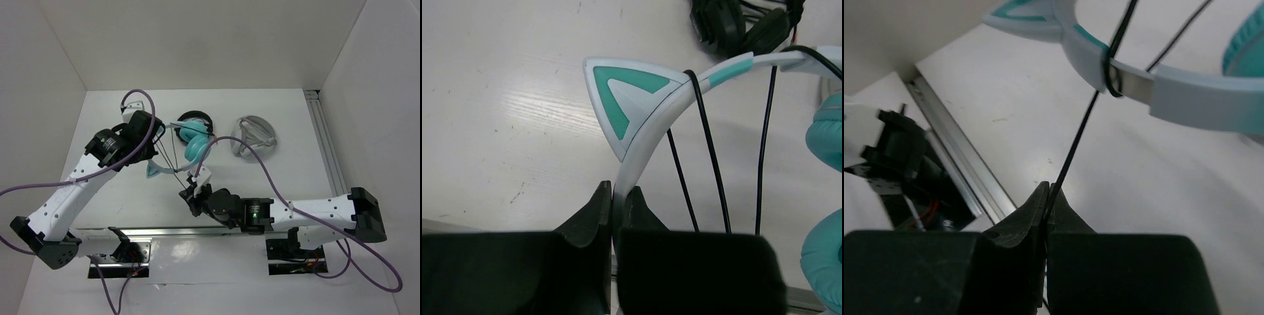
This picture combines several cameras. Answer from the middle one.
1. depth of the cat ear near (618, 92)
12.2cm, roughly.
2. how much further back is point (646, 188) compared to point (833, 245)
Estimated 27.2cm.
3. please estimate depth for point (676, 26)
Somewhere near 39.9cm.
